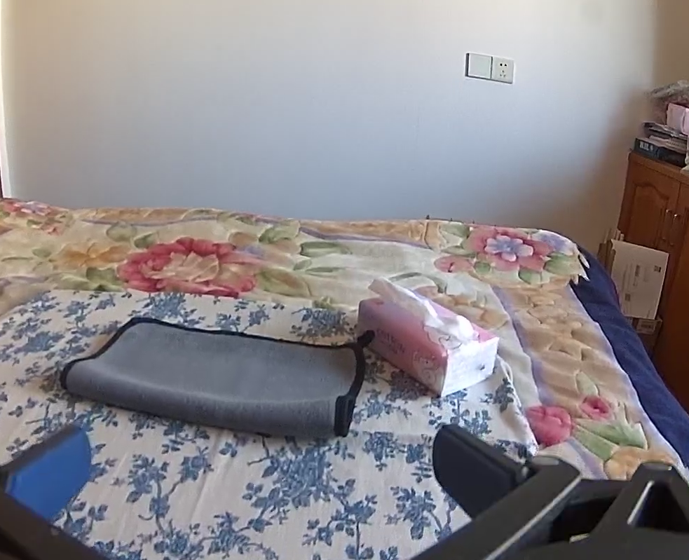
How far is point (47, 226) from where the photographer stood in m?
0.962

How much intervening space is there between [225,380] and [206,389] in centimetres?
2.5

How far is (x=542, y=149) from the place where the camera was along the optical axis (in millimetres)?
1667

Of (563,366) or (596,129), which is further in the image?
(596,129)

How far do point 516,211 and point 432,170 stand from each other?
1.092 feet

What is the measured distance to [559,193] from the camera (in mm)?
1715

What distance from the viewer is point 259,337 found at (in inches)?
23.55

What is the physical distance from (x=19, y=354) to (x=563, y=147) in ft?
5.600

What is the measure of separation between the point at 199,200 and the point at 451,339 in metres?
1.468

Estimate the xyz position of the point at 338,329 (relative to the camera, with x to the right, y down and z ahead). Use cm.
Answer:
(-0.8, 6.1, 65.4)

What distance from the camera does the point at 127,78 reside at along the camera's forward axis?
5.394 feet

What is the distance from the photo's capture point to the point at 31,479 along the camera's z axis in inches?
3.25

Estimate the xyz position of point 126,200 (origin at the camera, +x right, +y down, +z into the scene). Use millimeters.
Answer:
(-811, -308, 1820)

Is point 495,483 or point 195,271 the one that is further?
point 195,271

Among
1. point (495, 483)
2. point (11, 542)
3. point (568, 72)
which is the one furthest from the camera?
point (568, 72)

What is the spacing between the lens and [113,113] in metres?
1.695

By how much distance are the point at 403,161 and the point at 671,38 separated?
3.779 feet

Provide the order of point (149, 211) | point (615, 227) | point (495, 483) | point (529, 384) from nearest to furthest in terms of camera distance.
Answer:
1. point (495, 483)
2. point (529, 384)
3. point (149, 211)
4. point (615, 227)

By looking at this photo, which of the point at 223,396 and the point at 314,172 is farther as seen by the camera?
the point at 314,172

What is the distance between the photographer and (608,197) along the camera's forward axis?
5.582ft

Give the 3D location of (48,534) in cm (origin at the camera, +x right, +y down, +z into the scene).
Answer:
(-4.0, 3.6, 5.8)

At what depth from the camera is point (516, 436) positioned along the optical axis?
0.466 meters

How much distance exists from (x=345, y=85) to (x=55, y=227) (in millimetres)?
1049
